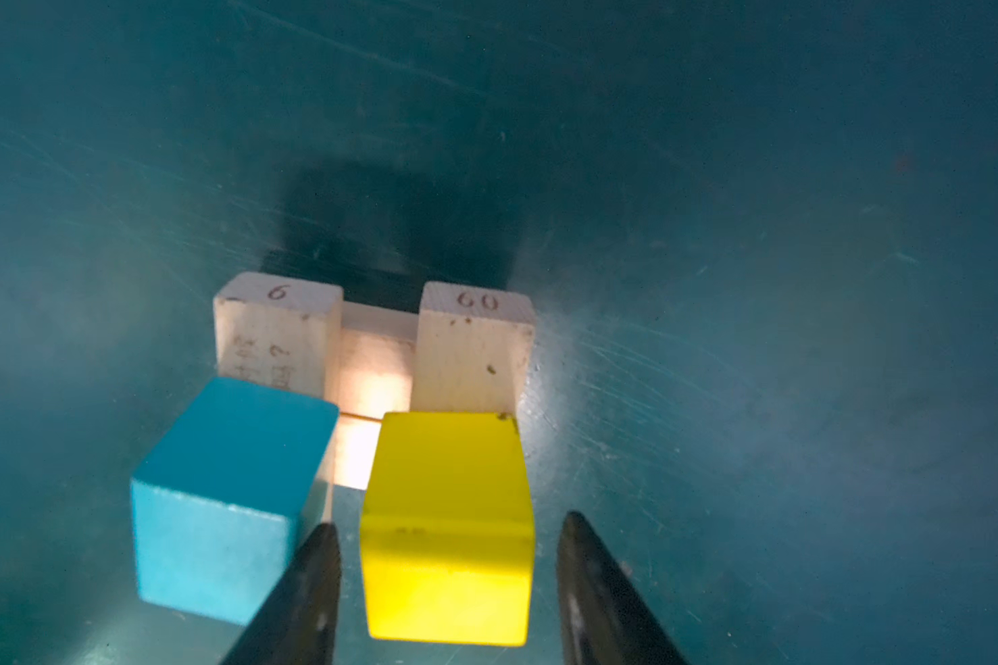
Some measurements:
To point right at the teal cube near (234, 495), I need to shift 1.3 inches to the left and 0.8 inches up.
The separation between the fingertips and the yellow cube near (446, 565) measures 0.7 inches.
